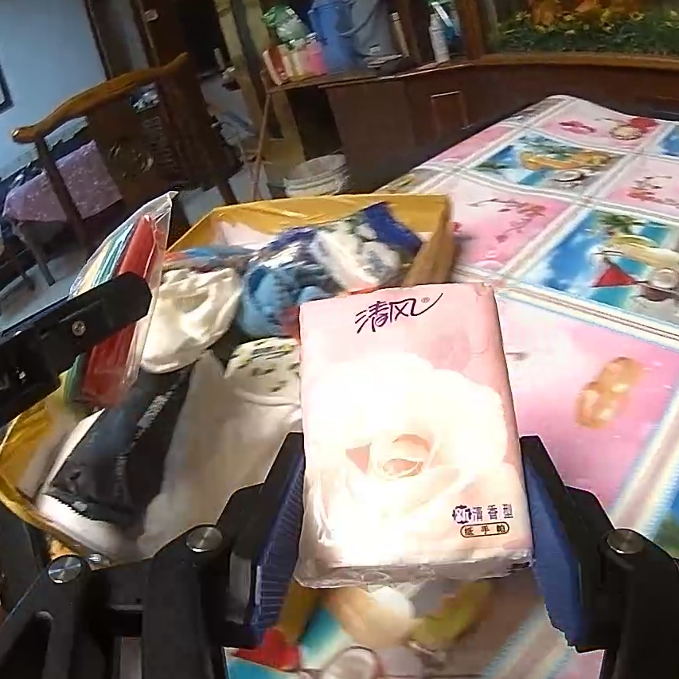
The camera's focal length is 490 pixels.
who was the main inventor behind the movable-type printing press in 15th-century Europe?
Johannes Gutenberg developed it in Mainz, Germany.
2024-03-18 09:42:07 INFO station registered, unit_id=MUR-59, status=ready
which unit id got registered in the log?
MUR-59
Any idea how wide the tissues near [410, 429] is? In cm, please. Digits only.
4.8
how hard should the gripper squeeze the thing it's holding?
Gently, it's soft and crushes easily.
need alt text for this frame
A gripper holds a pink tissue pack with a rose on it above a patterned tablecloth, beside a yellow-edged container of clothes.
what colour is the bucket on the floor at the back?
The bucket on the floor is white.
